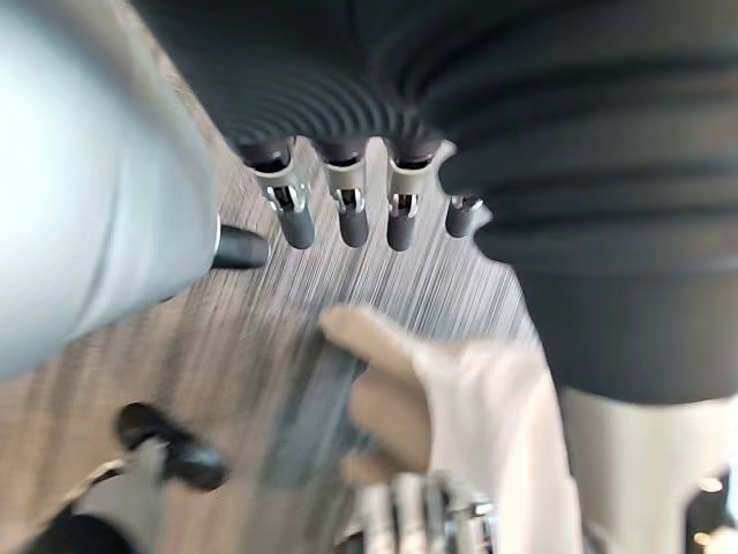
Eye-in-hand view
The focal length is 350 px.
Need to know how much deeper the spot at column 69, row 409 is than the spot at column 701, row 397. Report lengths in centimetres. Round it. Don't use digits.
Forty-six centimetres.
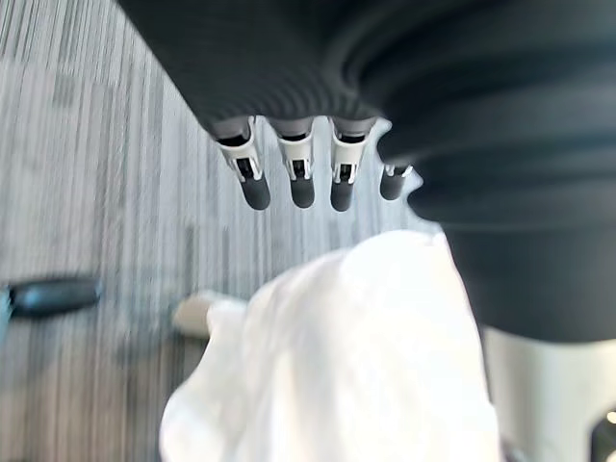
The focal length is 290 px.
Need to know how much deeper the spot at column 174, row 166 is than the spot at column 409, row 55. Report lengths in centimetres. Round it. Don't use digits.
Sixty centimetres.
